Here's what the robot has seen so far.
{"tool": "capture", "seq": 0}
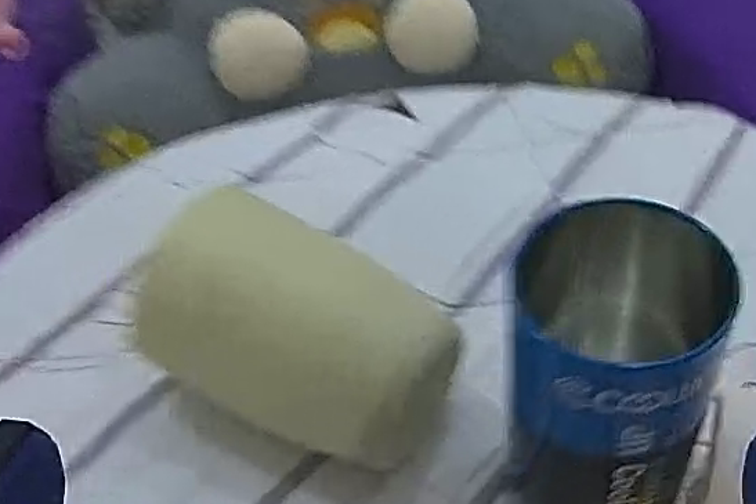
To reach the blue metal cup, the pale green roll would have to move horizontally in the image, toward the right.
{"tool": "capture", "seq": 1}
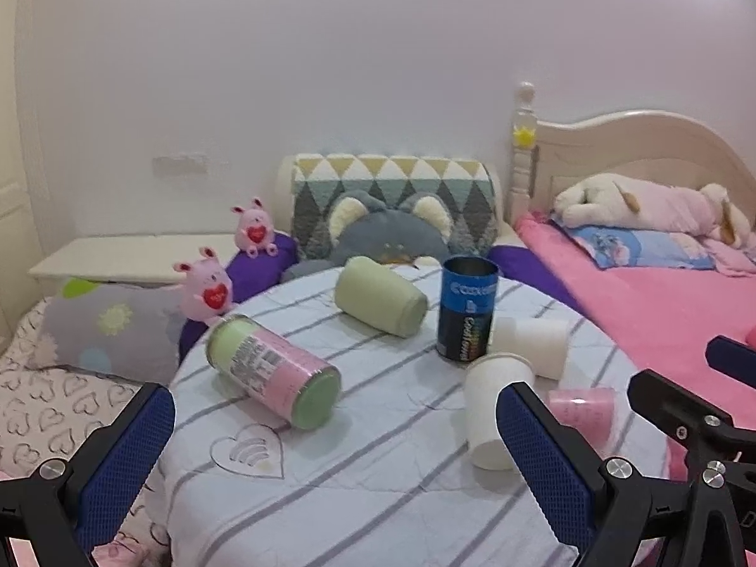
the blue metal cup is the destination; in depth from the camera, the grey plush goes closer
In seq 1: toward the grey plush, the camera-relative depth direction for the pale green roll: farther
